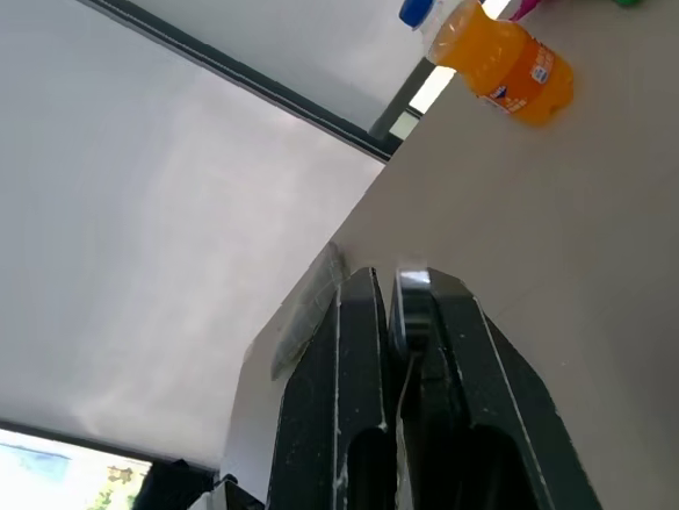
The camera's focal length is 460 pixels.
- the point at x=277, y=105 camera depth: 84.4 centimeters.
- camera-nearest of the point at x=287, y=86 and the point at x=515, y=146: The point at x=515, y=146.
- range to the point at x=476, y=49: 36.0 centimeters.
